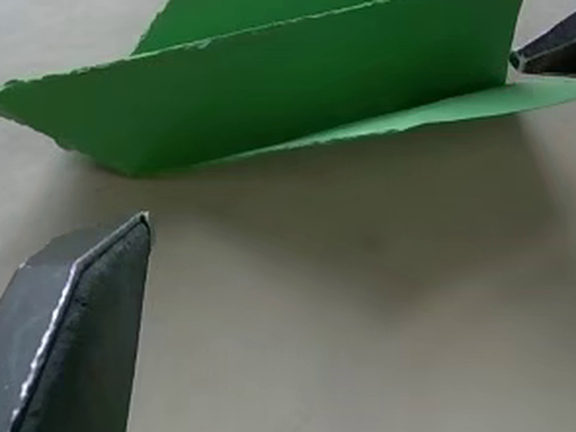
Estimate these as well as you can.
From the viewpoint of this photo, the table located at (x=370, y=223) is 18.4 centimetres away.
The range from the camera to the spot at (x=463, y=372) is 16.8 centimetres.
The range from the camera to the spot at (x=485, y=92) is 20.1 centimetres.
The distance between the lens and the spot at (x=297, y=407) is 15.3 centimetres.
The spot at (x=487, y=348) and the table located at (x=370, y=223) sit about 3.9 centimetres from each other.
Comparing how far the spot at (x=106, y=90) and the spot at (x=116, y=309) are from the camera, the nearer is the spot at (x=116, y=309).
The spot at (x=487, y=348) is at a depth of 17.3 centimetres.
